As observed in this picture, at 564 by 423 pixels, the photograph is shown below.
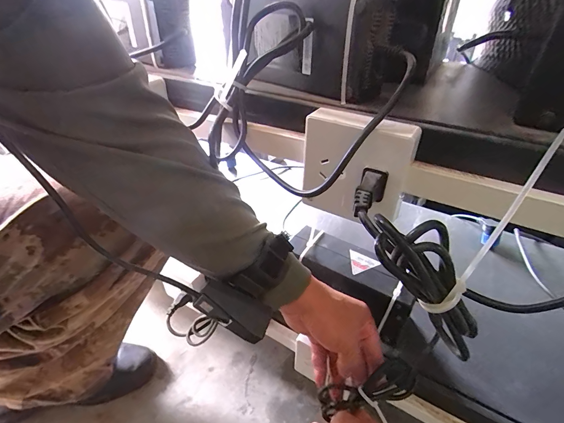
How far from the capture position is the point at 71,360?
430 millimetres

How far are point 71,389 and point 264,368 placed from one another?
28.8 centimetres

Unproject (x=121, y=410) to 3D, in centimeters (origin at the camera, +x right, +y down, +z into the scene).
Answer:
(-25.5, 31.6, 49.7)

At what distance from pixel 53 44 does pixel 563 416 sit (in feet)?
1.883

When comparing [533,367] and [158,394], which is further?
[158,394]

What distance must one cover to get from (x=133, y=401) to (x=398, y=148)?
0.564 m

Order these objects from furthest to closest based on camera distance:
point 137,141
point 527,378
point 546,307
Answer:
1. point 527,378
2. point 137,141
3. point 546,307

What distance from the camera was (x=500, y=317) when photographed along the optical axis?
42.3 cm

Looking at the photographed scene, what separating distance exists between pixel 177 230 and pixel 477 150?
0.783 feet

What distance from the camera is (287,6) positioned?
0.845 feet

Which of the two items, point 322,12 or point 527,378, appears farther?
point 527,378

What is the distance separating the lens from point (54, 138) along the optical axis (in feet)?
0.701

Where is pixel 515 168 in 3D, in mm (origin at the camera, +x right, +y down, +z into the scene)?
(156, -29, 195)

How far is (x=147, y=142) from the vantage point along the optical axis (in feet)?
0.764

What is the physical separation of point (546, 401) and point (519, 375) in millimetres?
32

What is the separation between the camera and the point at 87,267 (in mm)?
297

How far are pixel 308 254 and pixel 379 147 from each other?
0.706ft

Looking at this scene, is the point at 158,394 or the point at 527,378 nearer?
the point at 527,378

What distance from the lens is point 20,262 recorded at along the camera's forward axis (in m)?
0.279

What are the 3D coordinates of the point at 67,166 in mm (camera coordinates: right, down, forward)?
(-154, -32, 227)

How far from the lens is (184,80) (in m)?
0.332

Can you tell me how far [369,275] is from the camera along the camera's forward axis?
378 millimetres

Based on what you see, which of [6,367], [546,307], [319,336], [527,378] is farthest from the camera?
[6,367]
